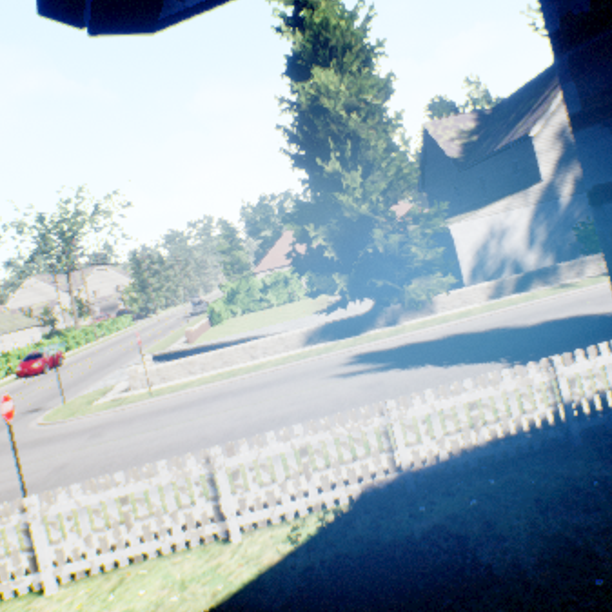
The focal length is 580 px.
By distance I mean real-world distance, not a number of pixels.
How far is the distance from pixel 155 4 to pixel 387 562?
6510 mm

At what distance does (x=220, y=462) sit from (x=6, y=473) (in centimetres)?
1004

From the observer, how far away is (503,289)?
24.0 metres

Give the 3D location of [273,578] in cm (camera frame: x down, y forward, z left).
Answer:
(311, 720, 37)

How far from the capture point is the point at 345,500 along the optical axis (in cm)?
851

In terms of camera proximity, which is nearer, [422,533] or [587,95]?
[587,95]

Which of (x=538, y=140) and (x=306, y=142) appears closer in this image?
(x=306, y=142)

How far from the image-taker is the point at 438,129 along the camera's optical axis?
40846 millimetres

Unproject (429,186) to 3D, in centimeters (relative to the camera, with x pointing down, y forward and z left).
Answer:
(-984, 4575, -999)

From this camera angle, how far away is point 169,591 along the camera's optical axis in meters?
7.56

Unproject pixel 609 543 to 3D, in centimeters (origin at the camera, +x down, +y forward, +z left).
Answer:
(237, 612, -308)

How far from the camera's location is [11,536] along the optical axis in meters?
8.31

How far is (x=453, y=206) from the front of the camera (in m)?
41.4

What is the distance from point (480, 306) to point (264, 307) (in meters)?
33.7

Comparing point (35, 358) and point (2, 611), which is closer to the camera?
point (2, 611)

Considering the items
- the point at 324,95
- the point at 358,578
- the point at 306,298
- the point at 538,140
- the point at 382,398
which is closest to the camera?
the point at 358,578

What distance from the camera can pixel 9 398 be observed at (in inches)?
439

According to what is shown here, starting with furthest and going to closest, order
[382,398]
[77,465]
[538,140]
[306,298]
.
[306,298], [538,140], [77,465], [382,398]

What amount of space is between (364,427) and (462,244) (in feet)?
67.8

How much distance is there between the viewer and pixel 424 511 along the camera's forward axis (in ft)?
25.7

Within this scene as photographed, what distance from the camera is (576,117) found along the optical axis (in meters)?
1.64

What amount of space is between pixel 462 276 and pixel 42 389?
23.1 meters

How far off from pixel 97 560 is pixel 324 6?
21.7 m
